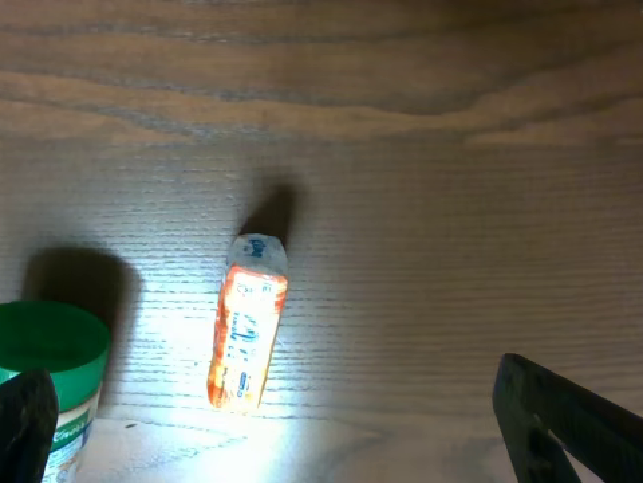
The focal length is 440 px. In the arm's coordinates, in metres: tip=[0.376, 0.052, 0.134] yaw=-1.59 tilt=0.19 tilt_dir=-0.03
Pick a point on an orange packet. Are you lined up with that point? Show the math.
Orange packet: pixel (252, 295)
Spot straight below the gripper: (265, 268)
Gap right in the picture ≈ -0.006 m
Gap up in the picture ≈ -0.011 m
Picture right, in the arm's axes = (cos(yaw), sin(yaw)) = (cos(-1.59), sin(-1.59)) = (-0.019, -1.000)
Picture up, in the arm's axes = (-sin(yaw), cos(yaw)) = (1.000, -0.019)
Move = gap right × picture right + gap up × picture up = -0.006 × (-0.019, -1.000) + (-0.011) × (1.000, -0.019) = (-0.011, 0.006) m
Target = tip + move = (0.376, 0.052) + (-0.011, 0.006) = (0.365, 0.058) m
Length of the move = √((-0.011)² + 0.006²) = 0.013 m
Lined up (within 0.02 m)? 0.013 < 0.02, so yes
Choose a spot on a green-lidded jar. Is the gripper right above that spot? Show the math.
Green-lidded jar: pixel (23, 336)
Spot straight below the gripper: (265, 268)
Gap right in the picture ≈ -0.116 m
Gap up in the picture ≈ -0.039 m
Picture right, in the arm's axes = (cos(yaw), sin(yaw)) = (cos(-1.59), sin(-1.59)) = (-0.019, -1.000)
Picture up, in the arm's axes = (-sin(yaw), cos(yaw)) = (1.000, -0.019)
Move = gap right × picture right + gap up × picture up = -0.116 × (-0.019, -1.000) + (-0.039) × (1.000, -0.019) = (-0.037, 0.117) m
Target = tip + move = (0.376, 0.052) + (-0.037, 0.117) = (0.339, 0.169) m
Length of the move = √((-0.037)² + 0.117²) = 0.123 m
Lined up (within 0.02 m)? 0.123 ≥ 0.02, so no
